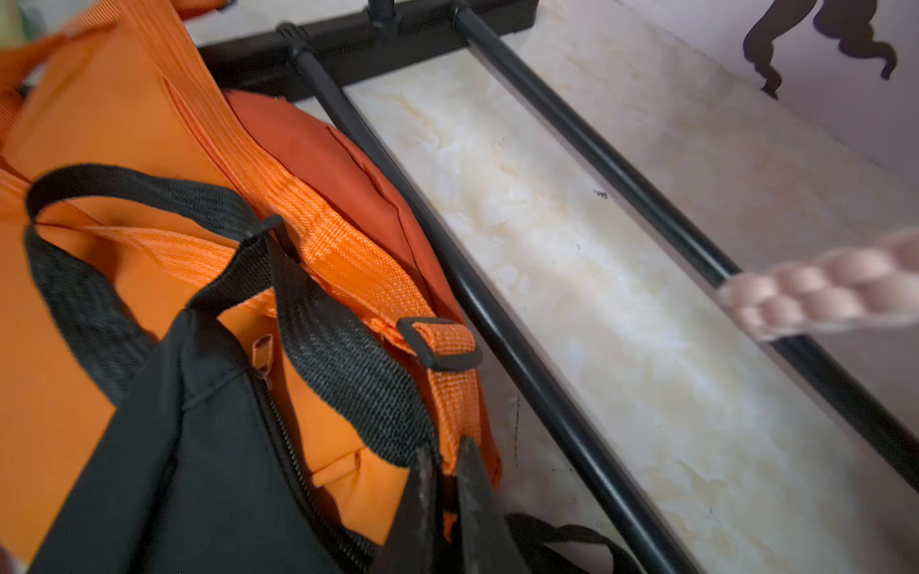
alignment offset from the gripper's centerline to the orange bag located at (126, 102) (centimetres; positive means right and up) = (-18.0, 8.8)
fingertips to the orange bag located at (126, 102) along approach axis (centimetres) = 13.4
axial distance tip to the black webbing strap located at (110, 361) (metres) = 0.041
